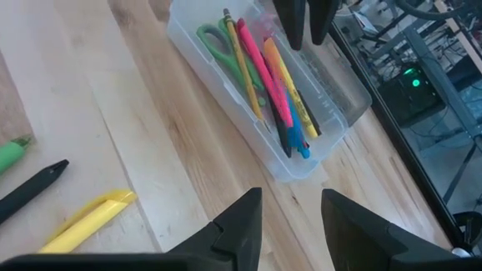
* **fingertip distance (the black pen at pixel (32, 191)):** 156 millimeters
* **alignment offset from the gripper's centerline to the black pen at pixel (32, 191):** 148 millimeters left, then 21 millimeters down
